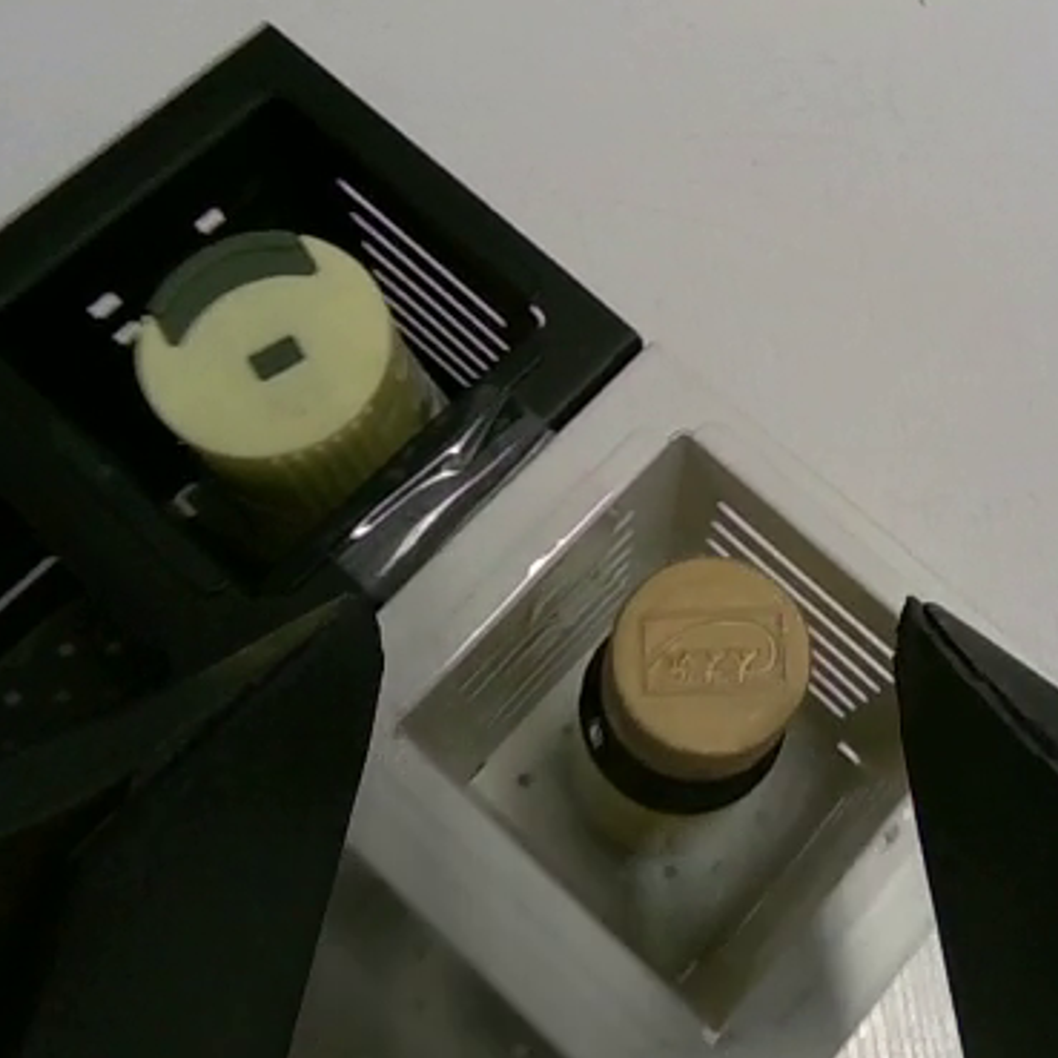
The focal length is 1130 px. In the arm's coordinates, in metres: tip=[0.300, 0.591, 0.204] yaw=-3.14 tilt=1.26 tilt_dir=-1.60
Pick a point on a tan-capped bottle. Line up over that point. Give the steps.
Tan-capped bottle: at (706, 658)
Where the gripper would land: (635, 630)
Gap right in the image: about 0.009 m
Gap up in the image: about -0.003 m
Image right, in the arm's axes = (cos(yaw), sin(yaw)) = (cos(-3.14), sin(-3.14)) = (-1.000, -0.002)
Image up, in the arm's axes = (-sin(yaw), cos(yaw)) = (0.002, -1.000)
Move = gap right * image right + gap up * image up = 0.009 * (-1.000, -0.002) + (-0.003) * (0.002, -1.000) = (-0.009, 0.003) m
New position = tip + move = (0.300, 0.591) + (-0.009, 0.003) = (0.291, 0.594) m
Length of the move = sqrt((-0.009)^2 + 0.003^2) = 0.009 m
Already lined up (within 0.02 m)? 0.009 < 0.02, so yes
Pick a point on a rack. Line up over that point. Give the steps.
Rack: at (468, 202)
Where the gripper would land: (635, 630)
Gap right in the image: about -0.034 m
Gap up in the image: about 0.099 m
Image right, in the arm's axes = (cos(yaw), sin(yaw)) = (cos(-3.14), sin(-3.14)) = (-1.000, -0.002)
Image up, in the arm's axes = (-sin(yaw), cos(yaw)) = (0.002, -1.000)
Move = gap right * image right + gap up * image up = -0.034 * (-1.000, -0.002) + 0.099 * (0.002, -1.000) = (0.034, -0.099) m
New position = tip + move = (0.300, 0.591) + (0.034, -0.099) = (0.334, 0.492) m
Length of the move = sqrt(0.034^2 + (-0.099)^2) = 0.105 m
Already lined up (within 0.02 m)? 0.105 >= 0.02, so no
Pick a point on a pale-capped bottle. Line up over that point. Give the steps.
Pale-capped bottle: at (268, 359)
Where the gripper would land: (635, 630)
Gap right in the image: about -0.067 m
Gap up in the image: about 0.060 m
Image right, in the arm's axes = (cos(yaw), sin(yaw)) = (cos(-3.14), sin(-3.14)) = (-1.000, -0.002)
Image up, in the arm's axes = (-sin(yaw), cos(yaw)) = (0.002, -1.000)
Move = gap right * image right + gap up * image up = -0.067 * (-1.000, -0.002) + 0.060 * (0.002, -1.000) = (0.067, -0.060) m
New position = tip + move = (0.300, 0.591) + (0.067, -0.060) = (0.367, 0.531) m
Length of the move = sqrt(0.067^2 + (-0.060)^2) = 0.090 m
Already lined up (within 0.02 m)? 0.090 >= 0.02, so no
